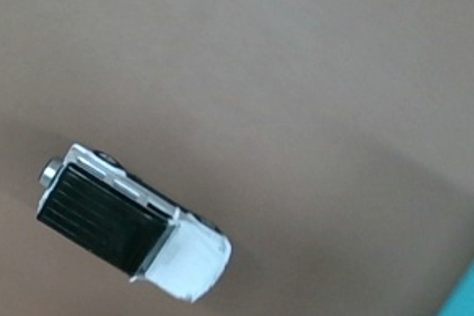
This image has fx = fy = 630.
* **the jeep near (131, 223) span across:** 5 cm
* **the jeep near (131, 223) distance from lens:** 37 cm
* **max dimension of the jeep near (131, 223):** 13 cm
